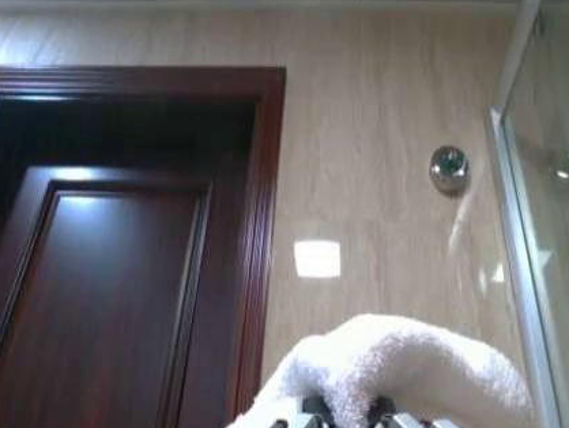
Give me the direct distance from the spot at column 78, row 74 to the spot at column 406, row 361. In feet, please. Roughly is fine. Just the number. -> 5
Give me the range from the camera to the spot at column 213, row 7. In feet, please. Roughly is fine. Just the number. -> 5
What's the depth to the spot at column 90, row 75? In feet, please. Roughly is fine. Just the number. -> 4
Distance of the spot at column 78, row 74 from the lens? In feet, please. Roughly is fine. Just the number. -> 4
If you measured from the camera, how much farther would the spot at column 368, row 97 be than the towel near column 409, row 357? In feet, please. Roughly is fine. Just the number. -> 3
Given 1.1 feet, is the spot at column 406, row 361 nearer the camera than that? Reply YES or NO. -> YES
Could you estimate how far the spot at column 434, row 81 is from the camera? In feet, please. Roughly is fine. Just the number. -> 4
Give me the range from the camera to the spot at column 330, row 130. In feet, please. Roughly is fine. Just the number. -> 4
